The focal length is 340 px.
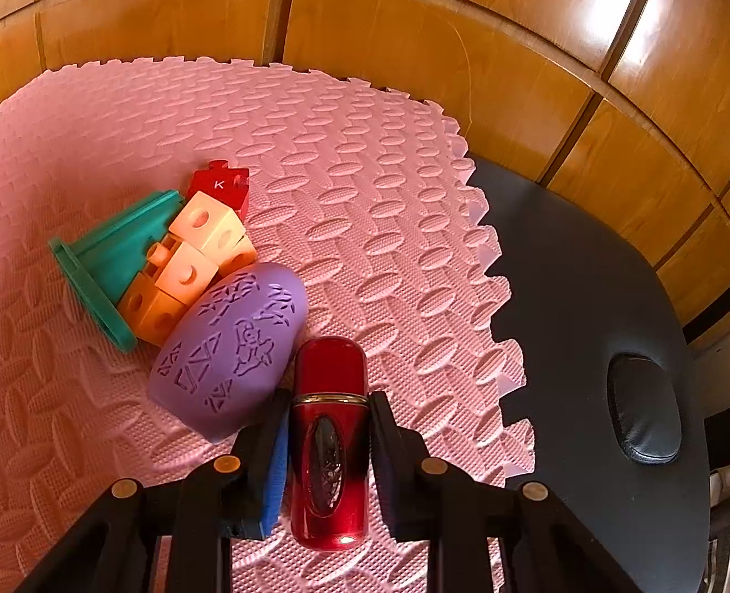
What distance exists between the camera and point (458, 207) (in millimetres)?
233

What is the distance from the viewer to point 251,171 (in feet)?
0.636

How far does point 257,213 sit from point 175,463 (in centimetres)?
13.1

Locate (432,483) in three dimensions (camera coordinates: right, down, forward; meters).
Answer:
(0.017, 0.044, 0.072)

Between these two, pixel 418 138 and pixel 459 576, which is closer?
pixel 459 576

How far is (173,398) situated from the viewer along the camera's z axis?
0.090m

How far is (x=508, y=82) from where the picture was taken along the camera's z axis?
0.317m

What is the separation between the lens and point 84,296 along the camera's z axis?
0.281 feet

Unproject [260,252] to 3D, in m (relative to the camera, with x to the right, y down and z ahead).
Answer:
(-0.050, -0.022, 0.160)

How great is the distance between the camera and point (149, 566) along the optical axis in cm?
4.5

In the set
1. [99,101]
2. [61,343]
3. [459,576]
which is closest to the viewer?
[459,576]

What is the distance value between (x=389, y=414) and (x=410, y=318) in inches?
2.70

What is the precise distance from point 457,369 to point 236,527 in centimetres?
12.2

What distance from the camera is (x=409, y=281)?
7.01 inches

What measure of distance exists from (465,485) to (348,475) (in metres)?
0.039

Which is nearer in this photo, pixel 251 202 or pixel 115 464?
pixel 115 464

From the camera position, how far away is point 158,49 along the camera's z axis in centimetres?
27.9

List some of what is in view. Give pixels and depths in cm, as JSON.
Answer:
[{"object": "green cone", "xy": [115, 261], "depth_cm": 9.9}, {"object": "purple embossed egg", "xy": [231, 350], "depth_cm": 10.1}, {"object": "pink foam mat", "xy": [365, 189], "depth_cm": 21.2}, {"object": "shiny red cylindrical case", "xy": [330, 439], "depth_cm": 9.8}, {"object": "black padded table", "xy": [591, 278], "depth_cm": 28.7}]
